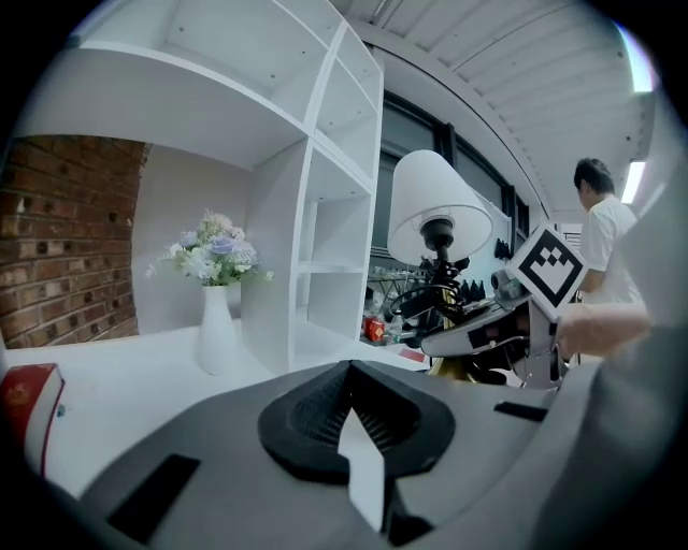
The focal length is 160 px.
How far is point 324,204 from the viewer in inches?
22.11

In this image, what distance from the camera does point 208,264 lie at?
0.744 feet

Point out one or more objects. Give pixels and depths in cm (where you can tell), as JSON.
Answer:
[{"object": "red book", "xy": [26, 414]}, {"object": "lamp", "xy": [436, 210]}, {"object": "white vase", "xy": [214, 329], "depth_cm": 26.5}, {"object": "person", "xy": [602, 220]}, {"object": "white table", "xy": [129, 361]}, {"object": "brick wall", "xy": [65, 248]}]

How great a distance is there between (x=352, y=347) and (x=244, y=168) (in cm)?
60.3

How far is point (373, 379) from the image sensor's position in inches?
2.95

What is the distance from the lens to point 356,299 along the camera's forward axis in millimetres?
507

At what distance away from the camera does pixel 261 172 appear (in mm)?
326

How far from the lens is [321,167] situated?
328mm

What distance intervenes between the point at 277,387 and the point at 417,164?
29.6cm

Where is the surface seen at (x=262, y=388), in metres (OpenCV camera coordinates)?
(-0.040, 0.054, 0.064)

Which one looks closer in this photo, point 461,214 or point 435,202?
point 435,202

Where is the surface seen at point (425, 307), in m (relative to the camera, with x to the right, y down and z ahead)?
(0.103, 0.042, 0.200)

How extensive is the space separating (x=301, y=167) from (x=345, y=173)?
0.455 ft

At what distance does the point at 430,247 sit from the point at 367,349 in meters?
0.377

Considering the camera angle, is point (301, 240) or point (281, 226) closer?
point (281, 226)

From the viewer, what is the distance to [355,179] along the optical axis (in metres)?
0.385

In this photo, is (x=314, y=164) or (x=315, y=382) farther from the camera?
(x=314, y=164)

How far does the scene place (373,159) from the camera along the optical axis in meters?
0.450
